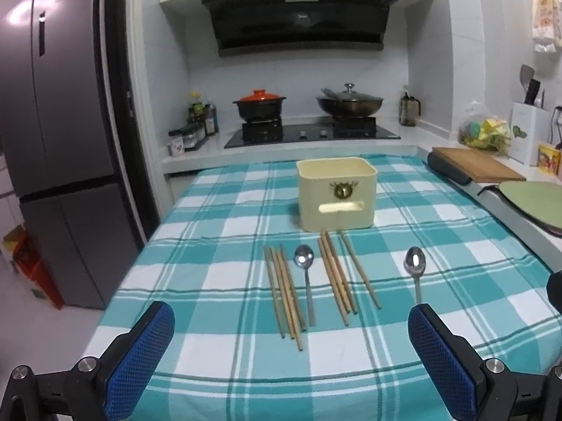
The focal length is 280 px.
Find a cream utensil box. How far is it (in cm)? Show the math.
Pixel: (335, 188)
Endpoints: (298, 196), (375, 192)
Apparent span = √((375 − 298)² + (196 − 192)²) = 77 px
Physical span ≈ 15.8 cm
Depth = focal length × physical span / apparent span = 280 × 15.8 / 77 = 57.5 cm
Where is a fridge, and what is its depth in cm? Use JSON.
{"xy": [84, 227], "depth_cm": 107.3}
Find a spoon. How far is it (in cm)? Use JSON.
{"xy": [303, 253], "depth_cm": 49.7}
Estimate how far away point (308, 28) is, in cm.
112.0
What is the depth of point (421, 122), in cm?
131.2
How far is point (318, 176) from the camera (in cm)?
64.9
